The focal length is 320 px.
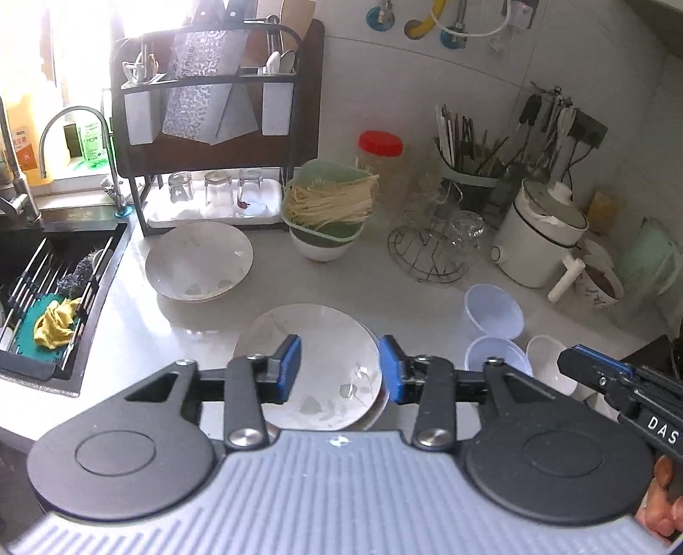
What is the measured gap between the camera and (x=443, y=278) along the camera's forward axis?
586mm

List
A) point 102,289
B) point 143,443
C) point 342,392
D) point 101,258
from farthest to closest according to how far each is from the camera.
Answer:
point 101,258 > point 102,289 > point 342,392 > point 143,443

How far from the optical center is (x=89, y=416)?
52mm

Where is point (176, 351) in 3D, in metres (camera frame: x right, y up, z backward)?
(-0.228, -0.118, -0.393)

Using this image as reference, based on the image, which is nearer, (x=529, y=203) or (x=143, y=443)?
(x=143, y=443)

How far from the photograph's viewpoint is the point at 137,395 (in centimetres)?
7.1

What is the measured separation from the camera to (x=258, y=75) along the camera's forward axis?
0.40 meters

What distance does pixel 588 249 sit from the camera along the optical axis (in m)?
0.68

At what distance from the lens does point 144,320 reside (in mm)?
415

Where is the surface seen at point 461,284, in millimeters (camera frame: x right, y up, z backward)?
(232, -35, -587)

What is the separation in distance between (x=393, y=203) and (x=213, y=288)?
36.6cm

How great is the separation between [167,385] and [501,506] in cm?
9.1

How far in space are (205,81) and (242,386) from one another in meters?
0.46

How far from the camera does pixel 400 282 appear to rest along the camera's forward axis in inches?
22.26

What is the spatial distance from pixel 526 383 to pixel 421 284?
0.50 metres

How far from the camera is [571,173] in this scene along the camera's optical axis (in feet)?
2.62

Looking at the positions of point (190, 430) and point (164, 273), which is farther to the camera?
point (164, 273)

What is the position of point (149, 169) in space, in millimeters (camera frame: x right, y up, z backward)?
(-363, 183, -508)

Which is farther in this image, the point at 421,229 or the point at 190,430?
the point at 421,229

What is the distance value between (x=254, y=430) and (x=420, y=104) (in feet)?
2.30

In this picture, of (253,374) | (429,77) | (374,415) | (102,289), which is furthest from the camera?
(429,77)

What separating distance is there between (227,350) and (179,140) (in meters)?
0.35

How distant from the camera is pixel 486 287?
527 millimetres
